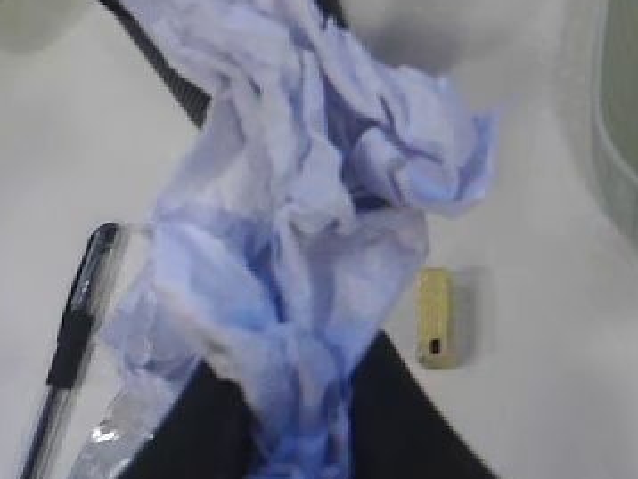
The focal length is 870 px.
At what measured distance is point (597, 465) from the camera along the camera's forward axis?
0.30 metres

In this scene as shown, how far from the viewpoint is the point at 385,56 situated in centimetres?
37.6

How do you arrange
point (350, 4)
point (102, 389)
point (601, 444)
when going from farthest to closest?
point (350, 4) → point (102, 389) → point (601, 444)

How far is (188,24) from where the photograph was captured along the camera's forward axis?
0.11 m

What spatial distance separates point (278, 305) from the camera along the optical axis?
0.10 m

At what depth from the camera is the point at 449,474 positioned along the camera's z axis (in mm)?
83

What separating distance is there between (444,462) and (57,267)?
0.32 metres

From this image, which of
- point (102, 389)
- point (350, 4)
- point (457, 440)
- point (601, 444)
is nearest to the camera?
point (457, 440)

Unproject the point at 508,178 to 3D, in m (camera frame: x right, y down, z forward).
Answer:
(0.074, -0.024, 0.344)

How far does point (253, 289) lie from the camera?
0.333 ft

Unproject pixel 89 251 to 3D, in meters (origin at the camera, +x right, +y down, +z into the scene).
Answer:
(-0.096, 0.005, 0.368)

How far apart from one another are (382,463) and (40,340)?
1.009 feet

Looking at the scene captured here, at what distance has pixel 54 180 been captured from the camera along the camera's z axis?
39.3 cm

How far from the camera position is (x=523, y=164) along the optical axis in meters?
0.34

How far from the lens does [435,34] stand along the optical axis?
37.4cm

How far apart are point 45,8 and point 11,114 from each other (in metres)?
0.06

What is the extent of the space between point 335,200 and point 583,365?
0.771ft

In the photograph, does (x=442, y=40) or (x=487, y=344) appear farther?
(x=442, y=40)

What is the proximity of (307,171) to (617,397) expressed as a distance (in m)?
0.24

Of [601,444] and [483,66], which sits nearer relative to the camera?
[601,444]

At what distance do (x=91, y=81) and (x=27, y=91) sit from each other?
0.03 m

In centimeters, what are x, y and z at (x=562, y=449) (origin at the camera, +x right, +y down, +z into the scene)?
(8.3, 7.1, 30.7)

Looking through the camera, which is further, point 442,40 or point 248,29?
point 442,40
